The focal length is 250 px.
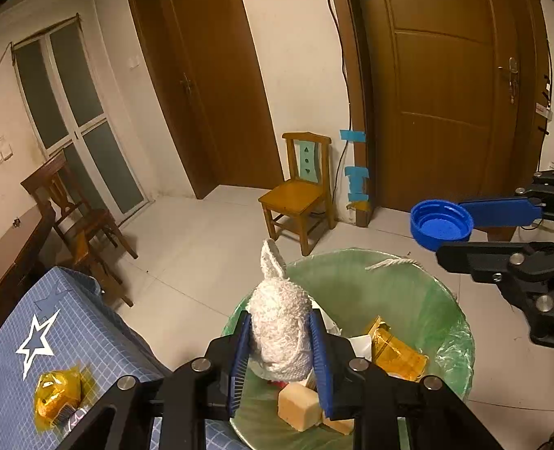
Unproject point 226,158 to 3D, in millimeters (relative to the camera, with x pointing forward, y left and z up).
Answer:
(1836, 378, 504)

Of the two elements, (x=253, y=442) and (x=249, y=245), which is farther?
(x=249, y=245)

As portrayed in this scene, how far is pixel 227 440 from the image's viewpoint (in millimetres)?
140

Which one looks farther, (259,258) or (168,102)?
(168,102)

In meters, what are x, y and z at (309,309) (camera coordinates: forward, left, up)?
(0.112, -0.015, -0.039)

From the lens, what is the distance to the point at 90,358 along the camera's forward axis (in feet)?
0.69

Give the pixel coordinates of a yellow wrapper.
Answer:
[58, 395]

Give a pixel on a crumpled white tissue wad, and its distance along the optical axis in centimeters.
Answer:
(279, 334), 9.4 centimeters

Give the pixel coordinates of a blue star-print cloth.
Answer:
(15, 366)

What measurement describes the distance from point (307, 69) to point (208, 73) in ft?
2.59

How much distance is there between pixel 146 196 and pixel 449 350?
2.48 metres

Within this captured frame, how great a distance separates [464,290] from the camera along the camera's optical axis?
0.87 meters

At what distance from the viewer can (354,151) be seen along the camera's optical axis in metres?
1.09

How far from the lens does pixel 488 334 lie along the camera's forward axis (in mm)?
674

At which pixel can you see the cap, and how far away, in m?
(441, 225), 0.127 m

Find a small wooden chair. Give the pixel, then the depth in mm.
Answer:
(299, 195), 1194 mm

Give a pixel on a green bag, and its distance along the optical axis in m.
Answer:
(435, 293), 0.213 m

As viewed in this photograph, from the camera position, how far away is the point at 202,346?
95.2 centimetres

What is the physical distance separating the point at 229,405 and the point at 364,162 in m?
1.17

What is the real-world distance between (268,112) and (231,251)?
0.78 meters

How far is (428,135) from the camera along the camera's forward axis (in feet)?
3.37

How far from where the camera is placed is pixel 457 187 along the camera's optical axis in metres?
1.08
